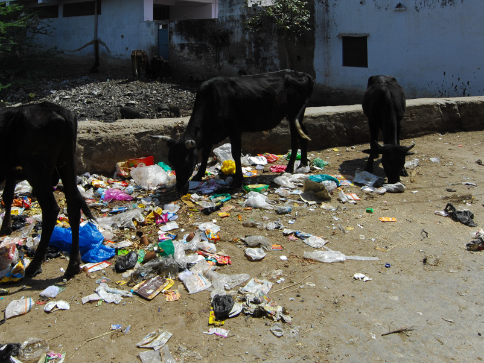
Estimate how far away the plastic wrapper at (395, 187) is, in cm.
608.2
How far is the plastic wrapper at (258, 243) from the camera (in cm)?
455.9
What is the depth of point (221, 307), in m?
3.365
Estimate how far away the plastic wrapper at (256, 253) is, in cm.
432.0
